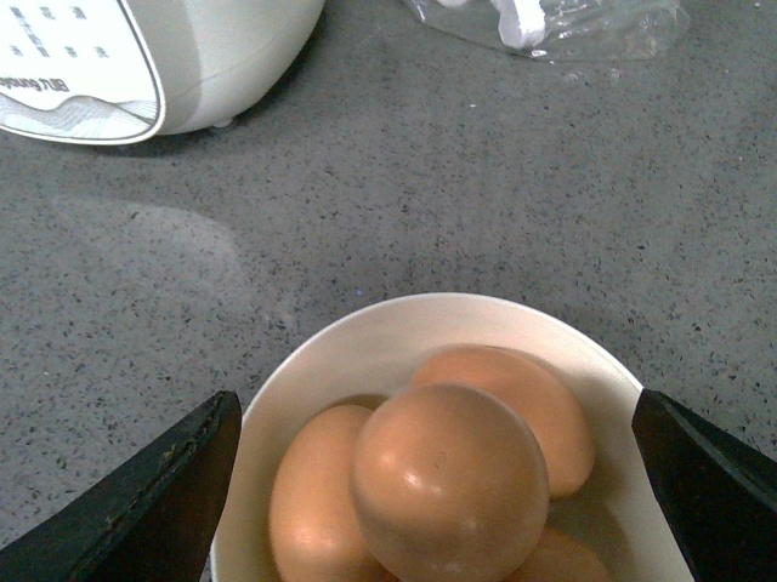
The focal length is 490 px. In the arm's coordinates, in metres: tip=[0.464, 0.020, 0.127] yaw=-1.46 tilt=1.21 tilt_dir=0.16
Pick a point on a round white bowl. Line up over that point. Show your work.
Round white bowl: pixel (366, 334)
Spot straight below the gripper: (427, 405)
Error right in the image ≈ -0.020 m
Error up in the image ≈ 0.039 m
Image right, in the arm's axes = (cos(yaw), sin(yaw)) = (cos(-1.46), sin(-1.46)) = (0.111, -0.994)
Image up, in the arm's axes = (-sin(yaw), cos(yaw)) = (0.994, 0.111)
Move = error right * image right + error up * image up = -0.020 * (0.111, -0.994) + 0.039 * (0.994, 0.111) = (0.037, 0.024) m
New position = tip + move = (0.464, 0.020) + (0.037, 0.024) = (0.501, 0.044) m
Length of the move = sqrt(0.037^2 + 0.024^2) = 0.044 m
Lined up before the move (within 0.02 m)? 0.044 >= 0.02, so no
